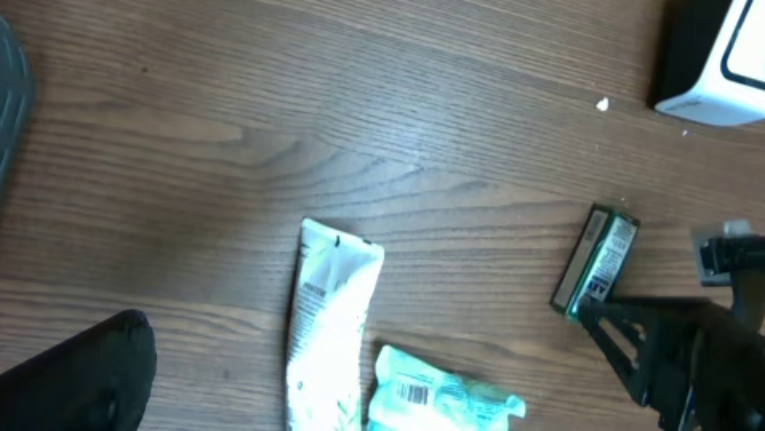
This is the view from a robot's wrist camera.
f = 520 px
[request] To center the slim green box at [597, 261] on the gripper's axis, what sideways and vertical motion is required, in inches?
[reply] right 5.7 and down 7.2
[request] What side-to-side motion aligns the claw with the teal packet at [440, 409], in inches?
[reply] right 0.7
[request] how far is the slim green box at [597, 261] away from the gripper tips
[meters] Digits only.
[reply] 0.352
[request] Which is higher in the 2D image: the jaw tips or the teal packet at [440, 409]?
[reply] the jaw tips
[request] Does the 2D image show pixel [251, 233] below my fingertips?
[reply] no
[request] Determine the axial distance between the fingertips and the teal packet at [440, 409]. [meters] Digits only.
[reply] 0.174
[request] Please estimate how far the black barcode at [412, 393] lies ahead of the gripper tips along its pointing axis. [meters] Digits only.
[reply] 0.179
